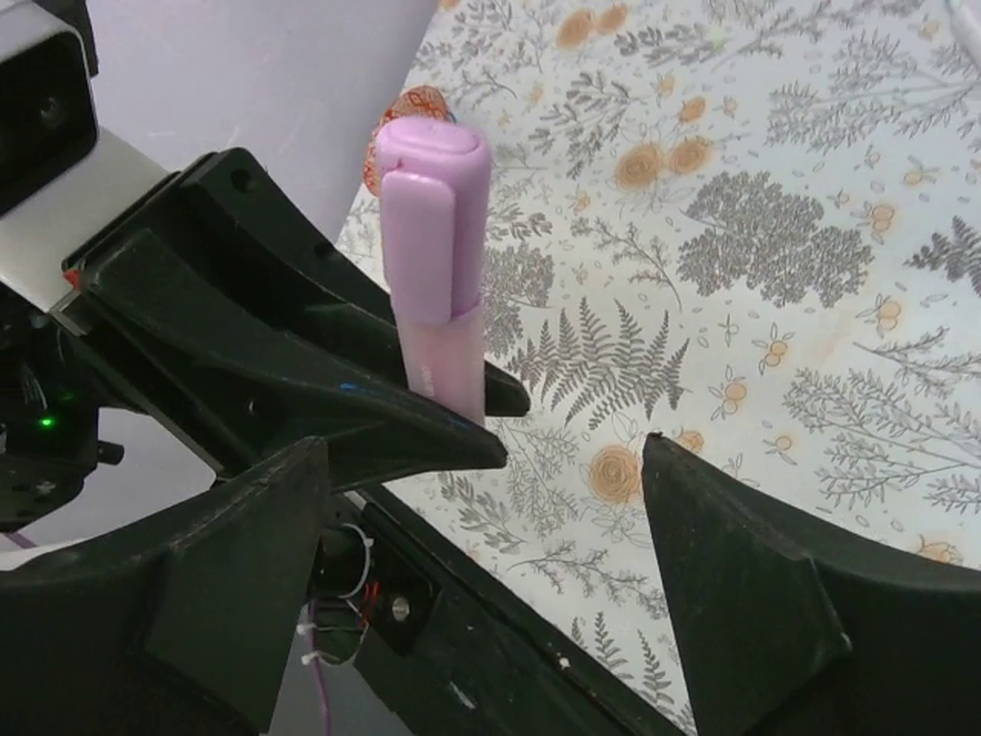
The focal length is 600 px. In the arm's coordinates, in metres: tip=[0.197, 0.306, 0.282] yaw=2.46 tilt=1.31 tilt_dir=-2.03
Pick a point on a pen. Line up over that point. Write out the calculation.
Pen: at (434, 161)
Going straight down, the gripper lands at: (791, 535)
Error right in the image ≈ 0.029 m (as if seen from straight overhead; perspective puts the point's pixel left of the landing spot)
Error up in the image ≈ 0.043 m
Image right, in the arm's axes = (cos(yaw), sin(yaw)) = (cos(2.46), sin(2.46)) = (-0.777, 0.630)
Image up, in the arm's axes = (-sin(yaw), cos(yaw)) = (-0.630, -0.777)
Move = error right × image right + error up × image up = 0.029 × (-0.777, 0.630) + 0.043 × (-0.630, -0.777) = (-0.050, -0.015) m
New position = tip + move = (0.197, 0.306) + (-0.050, -0.015) = (0.147, 0.291) m
Length of the move = √((-0.050)² + (-0.015)²) = 0.052 m
Already lined up (within 0.02 m)? 0.052 ≥ 0.02, so no
